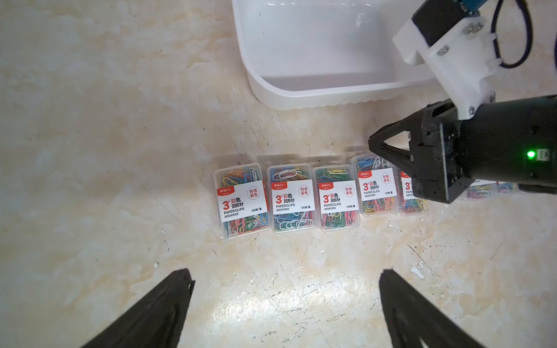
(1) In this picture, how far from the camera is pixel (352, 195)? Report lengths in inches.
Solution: 9.2 in.
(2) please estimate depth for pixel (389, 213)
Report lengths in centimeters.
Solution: 25.7 cm.
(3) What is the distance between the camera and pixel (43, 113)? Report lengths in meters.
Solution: 0.210 m.
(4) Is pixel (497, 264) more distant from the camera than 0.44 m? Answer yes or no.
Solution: No.
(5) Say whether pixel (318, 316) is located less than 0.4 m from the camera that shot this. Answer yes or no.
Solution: Yes.
